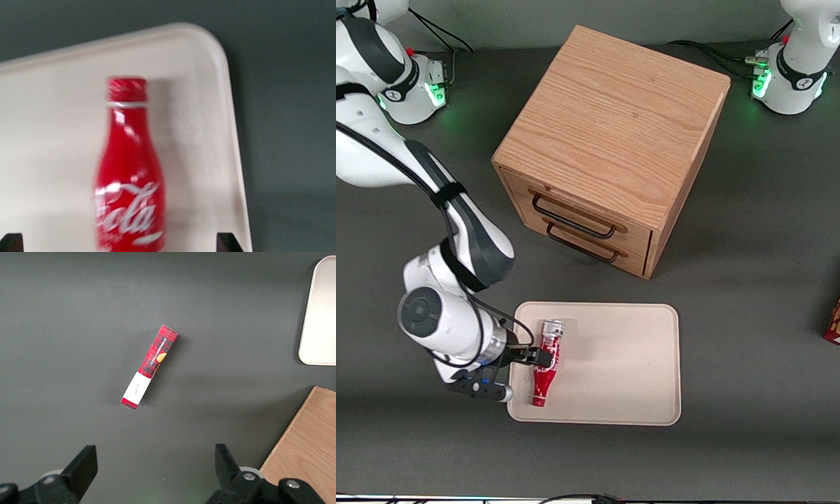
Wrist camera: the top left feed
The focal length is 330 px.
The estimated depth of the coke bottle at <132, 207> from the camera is 22.9cm.
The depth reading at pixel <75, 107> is 28.4cm.
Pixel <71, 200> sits 29.0cm from the camera.
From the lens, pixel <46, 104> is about 29.0cm away.
